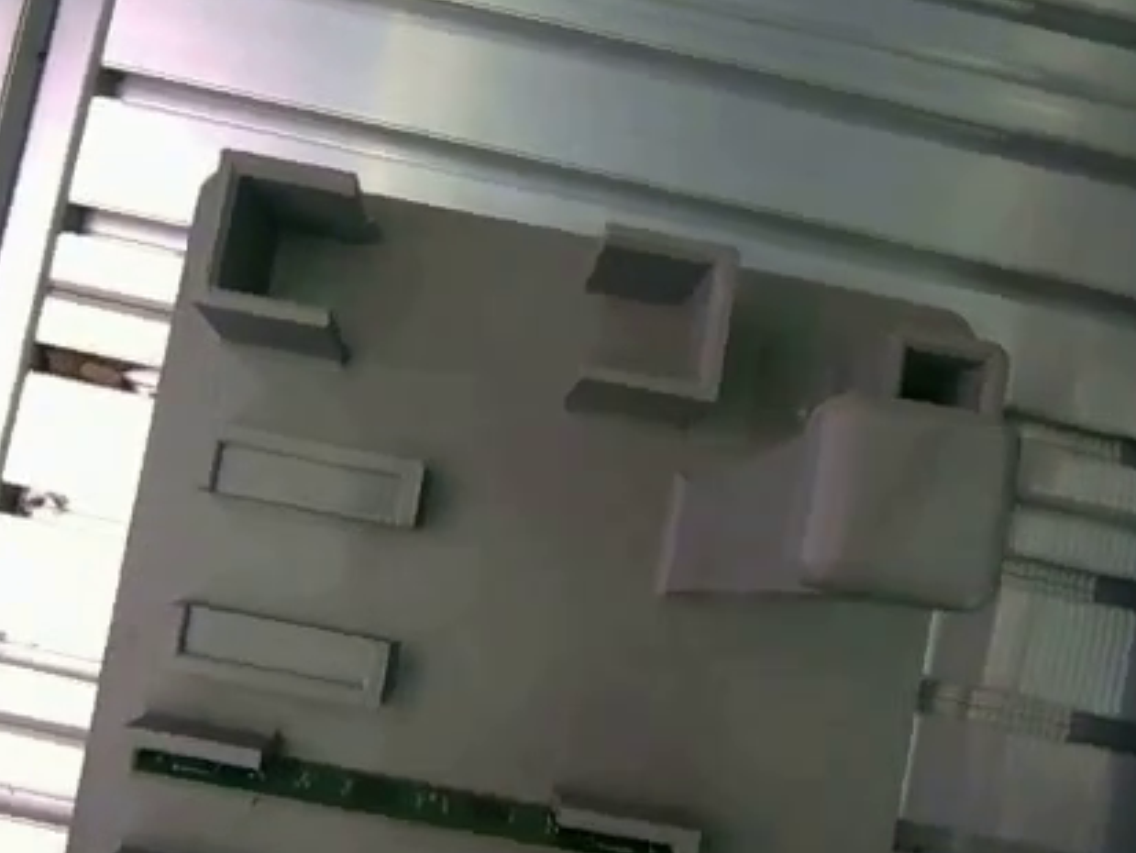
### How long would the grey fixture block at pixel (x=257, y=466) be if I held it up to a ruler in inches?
2 inches.

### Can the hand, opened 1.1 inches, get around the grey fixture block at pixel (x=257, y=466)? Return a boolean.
True

